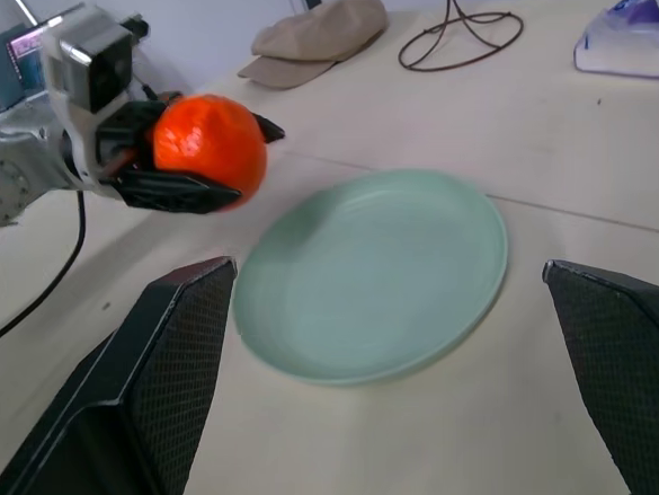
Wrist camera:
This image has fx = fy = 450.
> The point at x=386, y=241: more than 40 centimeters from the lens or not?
No.
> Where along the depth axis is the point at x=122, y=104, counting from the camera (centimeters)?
28 centimeters.
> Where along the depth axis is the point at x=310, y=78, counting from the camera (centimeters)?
65 centimeters.
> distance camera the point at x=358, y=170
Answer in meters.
0.43 meters.
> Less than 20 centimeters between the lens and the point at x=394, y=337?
No.
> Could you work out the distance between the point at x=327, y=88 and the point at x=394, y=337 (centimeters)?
44 centimeters.
